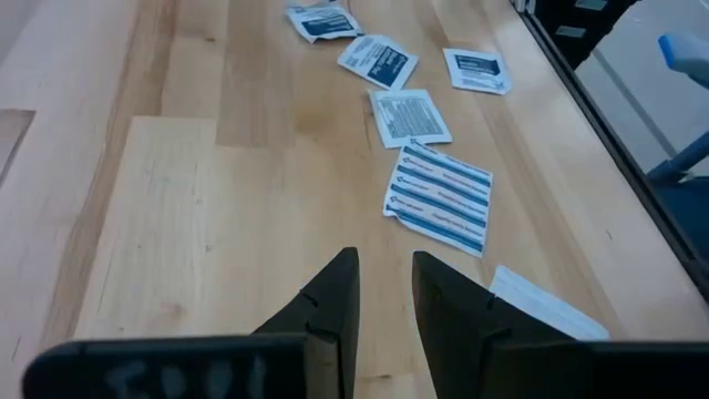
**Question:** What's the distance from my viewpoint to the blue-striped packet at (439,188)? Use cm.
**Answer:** 21.1

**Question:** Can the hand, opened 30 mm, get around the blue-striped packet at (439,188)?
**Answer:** no

